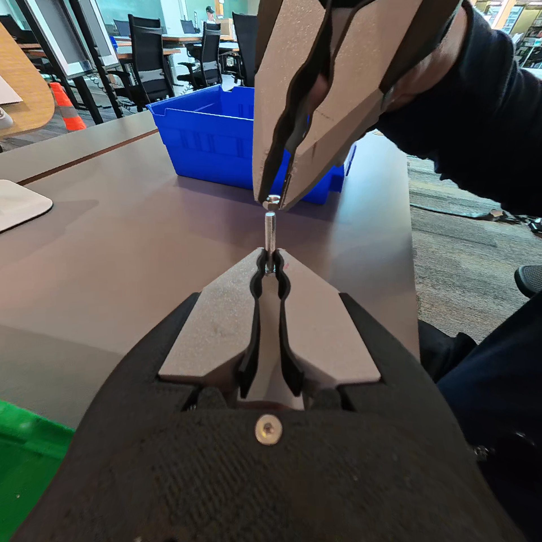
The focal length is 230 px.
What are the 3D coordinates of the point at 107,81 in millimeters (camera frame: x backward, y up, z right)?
(-697, 582, -501)

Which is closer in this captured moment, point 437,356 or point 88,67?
point 437,356

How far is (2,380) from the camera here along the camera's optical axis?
0.165m

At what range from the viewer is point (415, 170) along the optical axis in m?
2.301

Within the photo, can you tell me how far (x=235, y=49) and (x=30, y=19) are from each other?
4119mm

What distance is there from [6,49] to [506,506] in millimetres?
632

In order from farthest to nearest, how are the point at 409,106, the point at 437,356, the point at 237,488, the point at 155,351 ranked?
the point at 437,356
the point at 409,106
the point at 155,351
the point at 237,488

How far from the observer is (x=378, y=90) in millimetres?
97

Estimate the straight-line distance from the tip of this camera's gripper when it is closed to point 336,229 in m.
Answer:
0.179

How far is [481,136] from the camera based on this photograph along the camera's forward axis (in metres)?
0.206

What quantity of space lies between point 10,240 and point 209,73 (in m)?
4.096

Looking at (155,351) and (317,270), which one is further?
(317,270)

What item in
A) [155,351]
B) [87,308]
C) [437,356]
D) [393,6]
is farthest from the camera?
[437,356]

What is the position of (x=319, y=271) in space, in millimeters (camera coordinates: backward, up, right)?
(-249, 0, 53)

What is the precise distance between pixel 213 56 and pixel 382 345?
14.531ft

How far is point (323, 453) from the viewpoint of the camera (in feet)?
0.152

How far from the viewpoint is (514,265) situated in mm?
1373

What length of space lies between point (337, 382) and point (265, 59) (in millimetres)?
147

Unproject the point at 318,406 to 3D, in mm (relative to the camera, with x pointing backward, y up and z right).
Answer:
(-57, -34, 12)

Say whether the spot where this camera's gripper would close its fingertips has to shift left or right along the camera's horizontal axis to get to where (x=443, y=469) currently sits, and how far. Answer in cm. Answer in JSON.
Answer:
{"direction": "right", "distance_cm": 3.7}

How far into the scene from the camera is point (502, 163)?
226 mm

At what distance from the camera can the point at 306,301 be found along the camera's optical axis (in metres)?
0.091

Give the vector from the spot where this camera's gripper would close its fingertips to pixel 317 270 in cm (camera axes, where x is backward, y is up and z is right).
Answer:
(-9.8, -1.4, 5.1)

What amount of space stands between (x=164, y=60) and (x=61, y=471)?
141.18 inches

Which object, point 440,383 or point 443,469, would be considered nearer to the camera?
point 443,469

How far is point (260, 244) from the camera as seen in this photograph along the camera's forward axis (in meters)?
0.278

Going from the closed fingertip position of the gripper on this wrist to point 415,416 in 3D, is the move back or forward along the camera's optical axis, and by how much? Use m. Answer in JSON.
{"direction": "back", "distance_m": 0.097}
